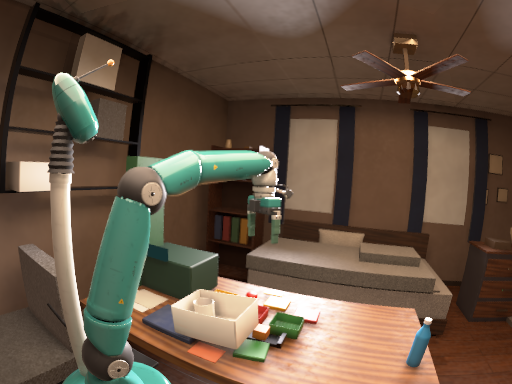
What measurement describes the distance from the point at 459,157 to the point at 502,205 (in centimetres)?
107.8

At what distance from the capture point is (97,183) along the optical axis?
7.095 ft

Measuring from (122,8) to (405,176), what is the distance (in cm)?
388.2

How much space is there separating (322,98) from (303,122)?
48.4cm

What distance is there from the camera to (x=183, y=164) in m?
0.538

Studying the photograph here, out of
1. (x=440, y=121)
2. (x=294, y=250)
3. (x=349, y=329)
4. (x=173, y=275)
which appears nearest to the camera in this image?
(x=349, y=329)

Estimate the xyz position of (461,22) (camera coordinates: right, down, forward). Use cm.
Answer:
(152.1, -125.4, 122.9)

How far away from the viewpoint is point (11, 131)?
1.178 m

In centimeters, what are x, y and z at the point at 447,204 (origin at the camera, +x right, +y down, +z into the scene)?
(278.0, 18.1, 311.3)

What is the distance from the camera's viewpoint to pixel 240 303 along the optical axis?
1088 mm

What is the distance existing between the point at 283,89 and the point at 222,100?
3.683 feet

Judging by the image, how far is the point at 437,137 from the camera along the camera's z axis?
10.285 feet

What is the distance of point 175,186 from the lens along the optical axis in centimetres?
52.0

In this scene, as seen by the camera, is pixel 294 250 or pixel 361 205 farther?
pixel 361 205

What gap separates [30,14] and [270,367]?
2.433m

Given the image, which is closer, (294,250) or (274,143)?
(294,250)

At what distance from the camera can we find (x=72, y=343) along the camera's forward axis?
1.644 ft

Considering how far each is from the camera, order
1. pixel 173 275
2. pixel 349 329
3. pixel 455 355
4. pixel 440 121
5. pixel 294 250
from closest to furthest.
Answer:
pixel 349 329, pixel 173 275, pixel 455 355, pixel 294 250, pixel 440 121

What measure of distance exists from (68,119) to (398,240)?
366.6 cm

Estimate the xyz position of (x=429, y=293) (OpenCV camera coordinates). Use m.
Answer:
(1.600, 0.936, 1.932)

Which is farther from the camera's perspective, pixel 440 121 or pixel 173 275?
pixel 440 121

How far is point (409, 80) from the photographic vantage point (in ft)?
5.533

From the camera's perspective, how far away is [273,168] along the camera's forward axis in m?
0.771
